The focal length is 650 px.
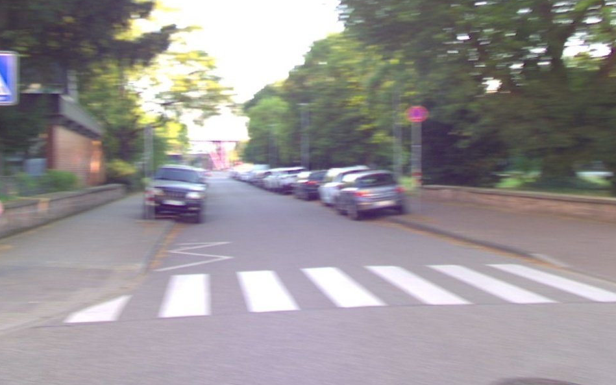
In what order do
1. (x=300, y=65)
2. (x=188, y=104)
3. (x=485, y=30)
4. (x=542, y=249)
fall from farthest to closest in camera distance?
(x=300, y=65)
(x=188, y=104)
(x=485, y=30)
(x=542, y=249)

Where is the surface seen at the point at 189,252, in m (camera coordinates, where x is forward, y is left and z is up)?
(12.75, 2.37, -1.15)

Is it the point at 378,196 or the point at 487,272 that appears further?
the point at 378,196

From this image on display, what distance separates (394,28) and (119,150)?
1186 inches

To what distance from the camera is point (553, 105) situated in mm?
17738

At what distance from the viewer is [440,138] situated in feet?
99.2

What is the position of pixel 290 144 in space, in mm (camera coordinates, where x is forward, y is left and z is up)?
(60351, 1717, 4350)

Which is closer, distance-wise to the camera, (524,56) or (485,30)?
(485,30)

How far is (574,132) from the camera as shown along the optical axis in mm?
18218

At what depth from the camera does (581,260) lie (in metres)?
10.7

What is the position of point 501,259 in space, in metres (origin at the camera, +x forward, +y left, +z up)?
(11.30, -3.24, -1.09)

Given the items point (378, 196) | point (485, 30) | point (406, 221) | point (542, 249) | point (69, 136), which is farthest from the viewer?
point (69, 136)

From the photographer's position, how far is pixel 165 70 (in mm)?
38076

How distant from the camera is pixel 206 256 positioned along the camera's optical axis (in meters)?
12.0

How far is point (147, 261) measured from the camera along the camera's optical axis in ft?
35.5

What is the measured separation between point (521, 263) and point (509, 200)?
9407mm

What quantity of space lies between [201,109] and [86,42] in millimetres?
17392

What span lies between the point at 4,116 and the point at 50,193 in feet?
9.69

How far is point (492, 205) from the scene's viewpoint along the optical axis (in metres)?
20.8

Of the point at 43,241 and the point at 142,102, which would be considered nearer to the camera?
the point at 43,241

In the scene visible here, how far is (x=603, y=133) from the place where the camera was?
17261 mm

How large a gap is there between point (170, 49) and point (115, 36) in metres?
2.81

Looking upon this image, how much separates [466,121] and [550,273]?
20.3 meters
